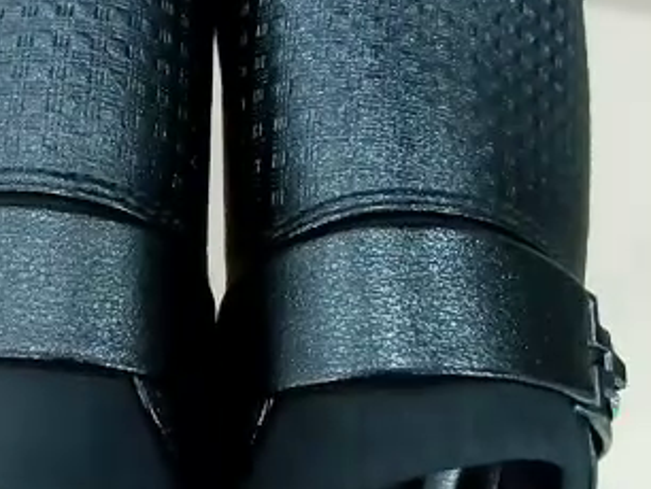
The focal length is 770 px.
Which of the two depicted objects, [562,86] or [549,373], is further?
[562,86]

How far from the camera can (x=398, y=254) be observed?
0.111 m

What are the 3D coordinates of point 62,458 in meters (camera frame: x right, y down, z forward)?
(-0.033, 0.027, 0.091)

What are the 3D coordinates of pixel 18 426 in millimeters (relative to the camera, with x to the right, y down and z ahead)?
(-39, 23, 91)

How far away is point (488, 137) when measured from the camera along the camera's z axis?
12.0 cm

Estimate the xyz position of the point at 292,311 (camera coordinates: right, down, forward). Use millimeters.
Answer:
(-5, 10, 112)

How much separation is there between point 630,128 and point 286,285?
28.4 centimetres

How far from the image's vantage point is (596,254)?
0.344 m

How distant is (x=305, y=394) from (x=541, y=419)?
0.113ft

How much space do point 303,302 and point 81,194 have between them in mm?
36

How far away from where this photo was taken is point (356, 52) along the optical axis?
0.393 ft

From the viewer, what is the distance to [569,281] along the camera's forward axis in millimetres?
121

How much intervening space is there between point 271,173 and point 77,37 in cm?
3.7

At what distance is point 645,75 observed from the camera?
0.347 m

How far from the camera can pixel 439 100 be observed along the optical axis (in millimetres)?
118

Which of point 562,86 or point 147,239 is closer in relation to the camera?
point 147,239

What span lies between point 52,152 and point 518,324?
0.238ft

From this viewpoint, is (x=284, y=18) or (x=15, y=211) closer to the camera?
(x=15, y=211)

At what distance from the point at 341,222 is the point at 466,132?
0.025 metres

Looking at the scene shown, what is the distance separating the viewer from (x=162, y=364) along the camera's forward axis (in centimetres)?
10.6

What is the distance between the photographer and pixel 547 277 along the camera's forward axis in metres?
0.118
